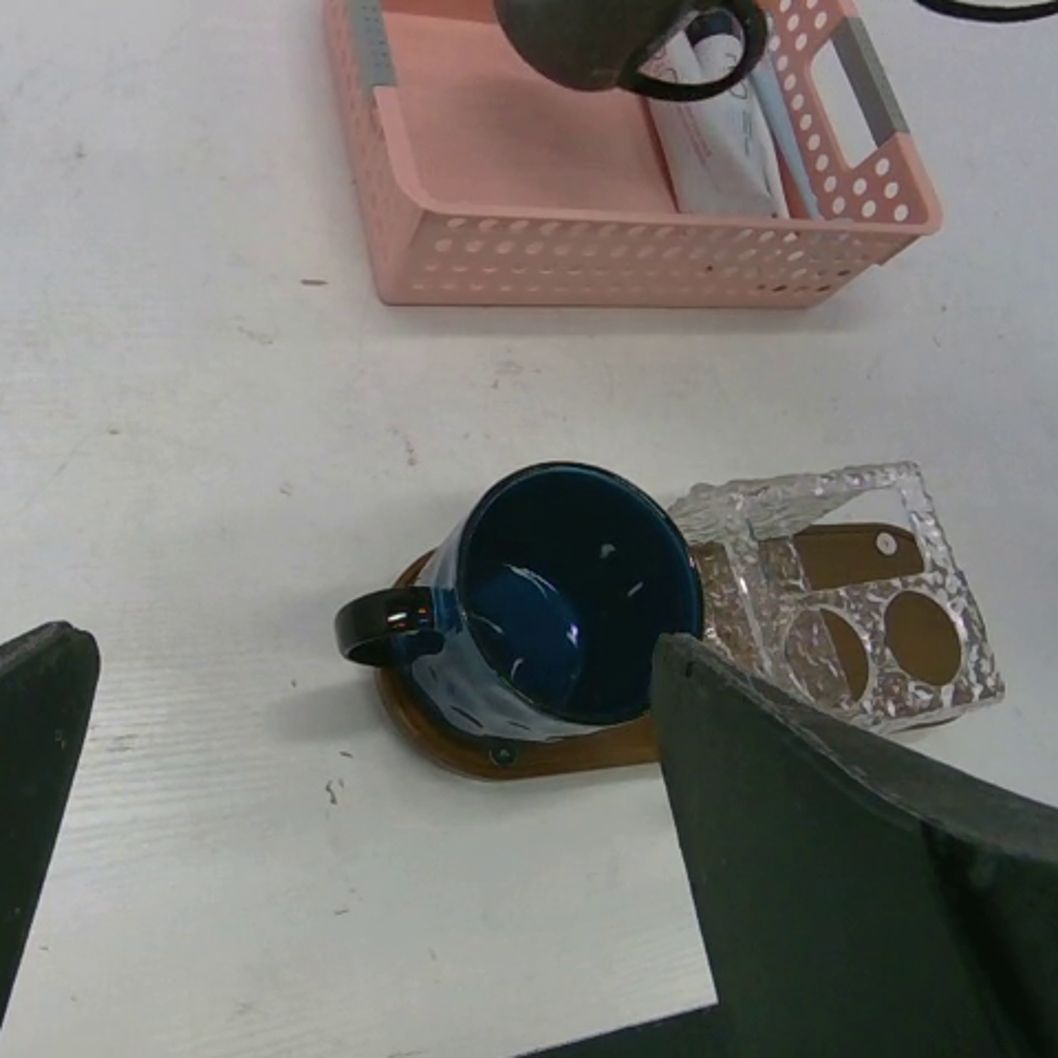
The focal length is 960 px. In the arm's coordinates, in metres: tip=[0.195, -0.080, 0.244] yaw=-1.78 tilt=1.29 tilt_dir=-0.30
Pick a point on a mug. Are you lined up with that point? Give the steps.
Mug: pixel (545, 600)
Spot straight below the gripper: (208, 813)
Error right in the picture ≈ 0.123 m
Error up in the picture ≈ 0.083 m
Picture right, in the arm's axes = (cos(yaw), sin(yaw)) = (cos(-1.78), sin(-1.78)) = (-0.208, -0.978)
Picture up, in the arm's axes = (-sin(yaw), cos(yaw)) = (0.978, -0.208)
Move = error right · picture right + error up · picture up = 0.123 · (-0.208, -0.978) + 0.083 · (0.978, -0.208) = (0.056, -0.138) m
New position = tip + move = (0.195, -0.080) + (0.056, -0.138) = (0.251, -0.218) m
Length of the move = √(0.056² + (-0.138)²) = 0.149 m
Lined up (within 0.02 m)? 0.149 ≥ 0.02, so no
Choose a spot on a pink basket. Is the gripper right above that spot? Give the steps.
Pink basket: pixel (512, 181)
Spot straight below the gripper: (208, 813)
Error right in the picture ≈ 0.134 m
Error up in the picture ≈ 0.335 m
Picture right, in the arm's axes = (cos(yaw), sin(yaw)) = (cos(-1.78), sin(-1.78)) = (-0.208, -0.978)
Picture up, in the arm's axes = (-sin(yaw), cos(yaw)) = (0.978, -0.208)
Move = error right · picture right + error up · picture up = 0.134 · (-0.208, -0.978) + 0.335 · (0.978, -0.208) = (0.300, -0.201) m
New position = tip + move = (0.195, -0.080) + (0.300, -0.201) = (0.495, -0.281) m
Length of the move = √(0.300² + (-0.201)²) = 0.361 m
Lined up (within 0.02 m)? 0.361 ≥ 0.02, so no
